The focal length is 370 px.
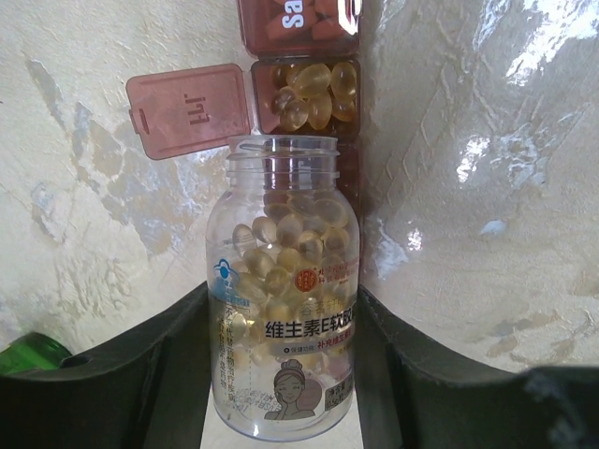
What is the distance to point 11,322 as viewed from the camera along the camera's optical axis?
12.77 inches

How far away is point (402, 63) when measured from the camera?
0.429 ft

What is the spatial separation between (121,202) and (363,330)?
0.16 meters

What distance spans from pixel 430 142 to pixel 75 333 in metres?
0.32

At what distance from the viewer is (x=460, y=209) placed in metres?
0.15

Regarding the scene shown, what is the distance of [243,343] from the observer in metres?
0.11

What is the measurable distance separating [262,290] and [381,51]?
0.09 m

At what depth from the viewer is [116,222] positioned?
21.7 centimetres

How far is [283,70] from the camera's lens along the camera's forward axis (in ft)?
0.40

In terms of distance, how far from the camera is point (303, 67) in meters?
0.12

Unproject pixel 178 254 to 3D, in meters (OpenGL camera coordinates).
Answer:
(-0.076, -0.016, -0.217)

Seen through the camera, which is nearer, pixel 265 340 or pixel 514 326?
pixel 265 340

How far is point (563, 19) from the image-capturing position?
11.2 cm

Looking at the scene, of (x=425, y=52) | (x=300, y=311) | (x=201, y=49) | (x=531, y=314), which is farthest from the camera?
(x=531, y=314)

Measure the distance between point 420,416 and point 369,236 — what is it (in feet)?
0.37

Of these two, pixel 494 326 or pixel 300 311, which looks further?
pixel 494 326

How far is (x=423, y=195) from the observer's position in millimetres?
155

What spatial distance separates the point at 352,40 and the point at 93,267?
8.90 inches

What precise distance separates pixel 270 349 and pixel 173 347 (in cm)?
2.9

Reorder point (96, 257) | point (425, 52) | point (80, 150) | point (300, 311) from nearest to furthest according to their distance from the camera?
point (300, 311), point (425, 52), point (80, 150), point (96, 257)

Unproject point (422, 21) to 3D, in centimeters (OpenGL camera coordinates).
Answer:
(4.0, 7.0, -12.2)

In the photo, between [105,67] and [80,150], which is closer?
[105,67]

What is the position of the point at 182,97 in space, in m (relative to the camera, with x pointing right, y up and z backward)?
(-0.041, 0.043, -0.121)
